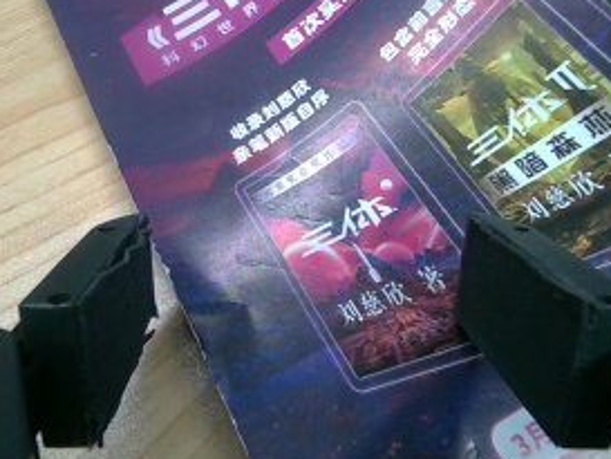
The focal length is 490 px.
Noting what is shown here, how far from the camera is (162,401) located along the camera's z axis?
9.9 centimetres

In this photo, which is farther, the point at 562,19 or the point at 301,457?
the point at 562,19

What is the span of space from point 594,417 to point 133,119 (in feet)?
0.39

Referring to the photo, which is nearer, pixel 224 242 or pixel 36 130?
pixel 224 242

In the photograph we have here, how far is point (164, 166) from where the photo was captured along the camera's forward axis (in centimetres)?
11.4

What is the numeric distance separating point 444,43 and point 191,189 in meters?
0.07

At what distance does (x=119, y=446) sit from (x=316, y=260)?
0.177 feet

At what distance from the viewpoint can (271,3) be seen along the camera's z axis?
0.14m

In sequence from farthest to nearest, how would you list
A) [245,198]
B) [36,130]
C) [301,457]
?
[36,130], [245,198], [301,457]

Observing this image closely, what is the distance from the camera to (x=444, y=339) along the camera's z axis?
9.3 centimetres

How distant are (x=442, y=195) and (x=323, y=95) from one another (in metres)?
0.04

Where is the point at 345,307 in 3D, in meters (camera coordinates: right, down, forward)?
(0.008, 0.015, 0.096)

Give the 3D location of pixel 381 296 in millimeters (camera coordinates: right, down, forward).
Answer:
(15, 13, 97)

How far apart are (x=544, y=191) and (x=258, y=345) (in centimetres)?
6.4

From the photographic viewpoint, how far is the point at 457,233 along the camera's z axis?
10.0 cm

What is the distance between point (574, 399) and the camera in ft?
0.22

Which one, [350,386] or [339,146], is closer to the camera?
[350,386]

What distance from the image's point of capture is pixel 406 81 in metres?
0.11

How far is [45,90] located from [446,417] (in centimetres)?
13.8

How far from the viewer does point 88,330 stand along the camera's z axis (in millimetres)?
64

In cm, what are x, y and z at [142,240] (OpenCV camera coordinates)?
(-3.0, 0.2, 8.5)

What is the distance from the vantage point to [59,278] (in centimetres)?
6.8

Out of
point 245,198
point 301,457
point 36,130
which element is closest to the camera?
point 301,457
